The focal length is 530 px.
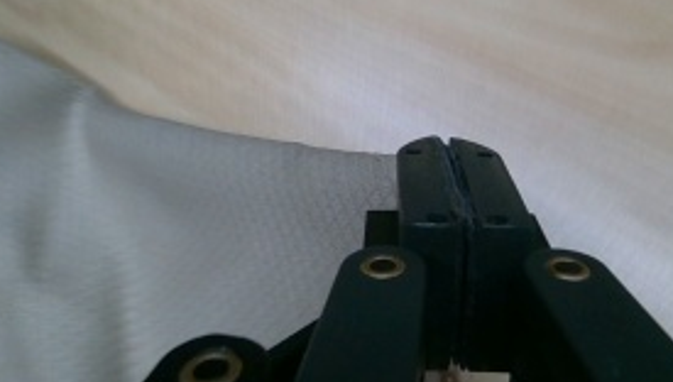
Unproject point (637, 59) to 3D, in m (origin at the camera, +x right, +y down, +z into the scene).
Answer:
(0.100, -0.044, 0.164)

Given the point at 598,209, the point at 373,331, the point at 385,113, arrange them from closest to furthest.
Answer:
the point at 373,331, the point at 598,209, the point at 385,113

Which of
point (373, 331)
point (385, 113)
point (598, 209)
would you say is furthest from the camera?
point (385, 113)

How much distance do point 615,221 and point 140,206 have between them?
5.51 inches

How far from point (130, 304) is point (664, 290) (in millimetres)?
146

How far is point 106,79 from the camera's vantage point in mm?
190

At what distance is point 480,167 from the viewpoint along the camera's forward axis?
95 mm

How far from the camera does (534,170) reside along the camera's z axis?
15.4 cm

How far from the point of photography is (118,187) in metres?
0.172

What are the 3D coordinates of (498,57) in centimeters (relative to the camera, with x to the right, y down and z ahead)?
(5.4, -4.5, 17.2)

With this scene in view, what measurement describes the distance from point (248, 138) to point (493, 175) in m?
0.098

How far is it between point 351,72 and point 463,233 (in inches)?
4.37

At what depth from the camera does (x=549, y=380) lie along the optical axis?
6.4cm

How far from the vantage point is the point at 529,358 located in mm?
70

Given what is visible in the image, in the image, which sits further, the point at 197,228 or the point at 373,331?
the point at 197,228

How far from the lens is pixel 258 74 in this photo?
0.182m

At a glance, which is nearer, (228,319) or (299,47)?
(228,319)

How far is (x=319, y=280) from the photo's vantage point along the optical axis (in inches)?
5.38

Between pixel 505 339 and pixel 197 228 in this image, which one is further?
pixel 197 228

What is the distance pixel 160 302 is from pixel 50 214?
0.047 m

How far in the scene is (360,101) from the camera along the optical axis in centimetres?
17.2

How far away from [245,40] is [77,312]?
100 mm

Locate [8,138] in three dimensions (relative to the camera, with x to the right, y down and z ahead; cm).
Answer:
(-10.6, -1.8, 18.6)
